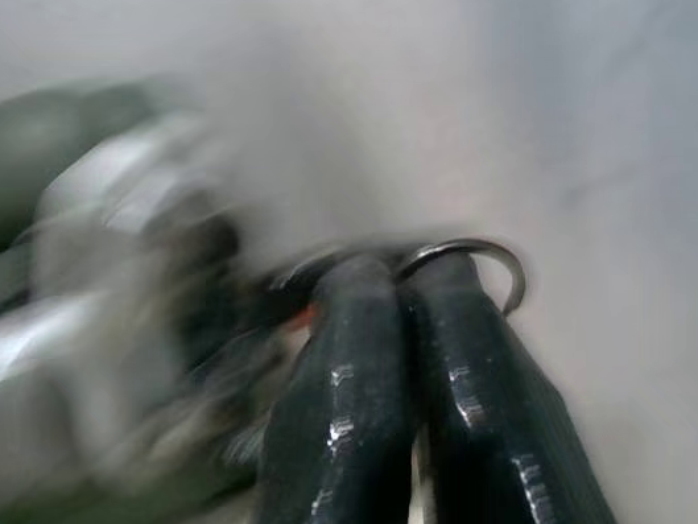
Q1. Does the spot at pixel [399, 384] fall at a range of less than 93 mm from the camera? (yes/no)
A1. Yes

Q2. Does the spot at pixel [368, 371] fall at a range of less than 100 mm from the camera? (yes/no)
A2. Yes

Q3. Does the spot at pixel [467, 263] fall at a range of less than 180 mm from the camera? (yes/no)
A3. Yes

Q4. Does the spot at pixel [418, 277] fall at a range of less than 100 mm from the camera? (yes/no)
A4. Yes

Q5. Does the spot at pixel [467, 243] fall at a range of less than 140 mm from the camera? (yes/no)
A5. Yes

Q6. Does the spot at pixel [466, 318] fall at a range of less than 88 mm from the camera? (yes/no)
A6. Yes

